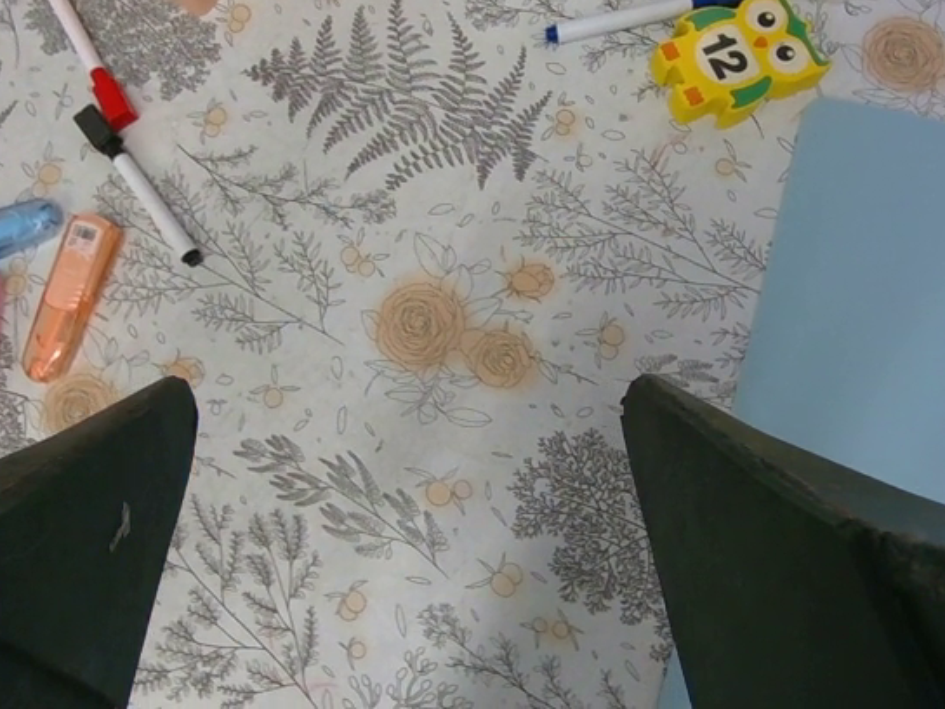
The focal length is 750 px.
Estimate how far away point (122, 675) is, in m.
0.113
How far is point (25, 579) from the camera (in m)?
0.085
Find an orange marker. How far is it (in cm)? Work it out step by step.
Location: (89, 240)
Edge pixels: (39, 381), (100, 217)
Span in the image = sqrt((100 - 39)^2 + (381 - 217)^2) = 175 px
Actual span ≈ 8.5 cm
Distance from the camera = focal length * actual span / span in the image = 750 * 8.5 / 175 = 36.4 cm
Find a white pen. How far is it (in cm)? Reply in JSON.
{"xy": [105, 139], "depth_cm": 38.3}
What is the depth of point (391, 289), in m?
0.361
